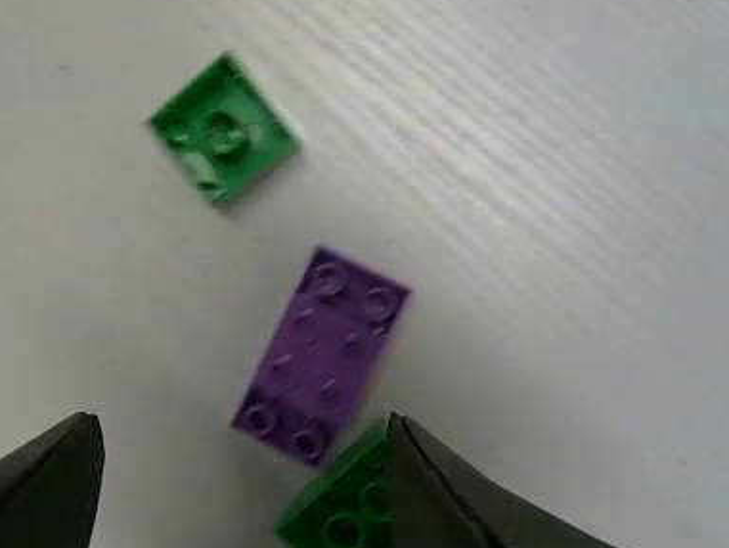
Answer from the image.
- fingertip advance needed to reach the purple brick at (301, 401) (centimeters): 5
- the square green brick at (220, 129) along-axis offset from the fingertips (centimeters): 11
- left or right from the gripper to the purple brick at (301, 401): right
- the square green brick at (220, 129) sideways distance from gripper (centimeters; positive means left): 1
